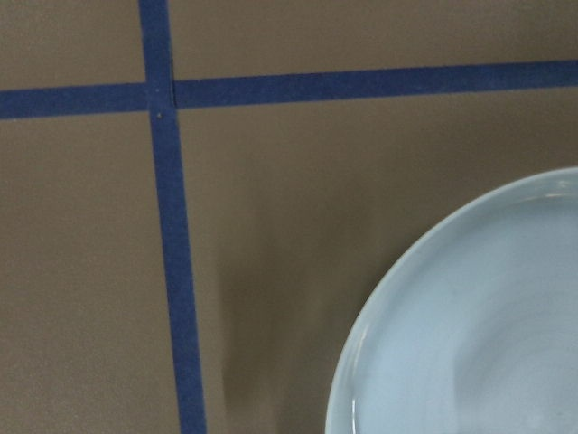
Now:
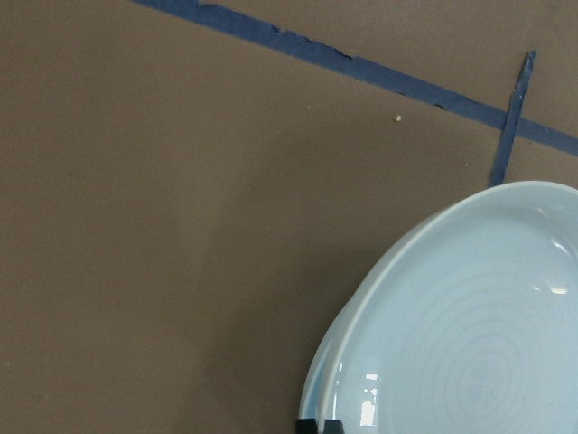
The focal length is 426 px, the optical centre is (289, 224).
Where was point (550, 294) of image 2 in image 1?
out of view
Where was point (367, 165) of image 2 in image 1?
out of view
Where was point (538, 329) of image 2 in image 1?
out of view
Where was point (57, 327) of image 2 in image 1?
out of view
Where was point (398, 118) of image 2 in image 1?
out of view
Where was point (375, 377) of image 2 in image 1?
out of view
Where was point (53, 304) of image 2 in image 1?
out of view
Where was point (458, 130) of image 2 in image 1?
out of view
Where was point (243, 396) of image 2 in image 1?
out of view
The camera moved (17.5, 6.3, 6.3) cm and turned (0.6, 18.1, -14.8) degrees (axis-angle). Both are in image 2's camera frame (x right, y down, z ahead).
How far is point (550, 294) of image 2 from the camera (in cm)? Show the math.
In image 1: out of view, so can't triangulate
Depth by eye ≈ 21.0 cm
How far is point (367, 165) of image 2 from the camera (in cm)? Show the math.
In image 1: out of view, so can't triangulate
Depth by eye ≈ 19.4 cm
